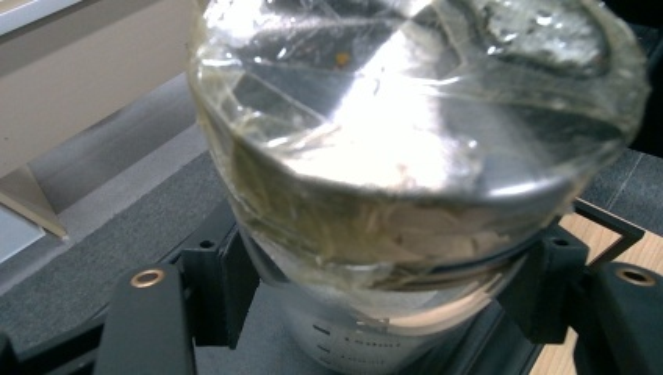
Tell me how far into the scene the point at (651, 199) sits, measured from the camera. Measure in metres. Depth: 1.1 m.
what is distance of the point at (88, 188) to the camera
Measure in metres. Roughly 1.5 m from the viewpoint.
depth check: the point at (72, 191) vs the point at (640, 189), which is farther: I think the point at (72, 191).
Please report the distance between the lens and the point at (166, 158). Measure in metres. About 1.5 m.
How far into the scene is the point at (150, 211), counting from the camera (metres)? 1.3 m, roughly.
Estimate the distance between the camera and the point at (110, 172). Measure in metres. About 1.5 m from the camera.
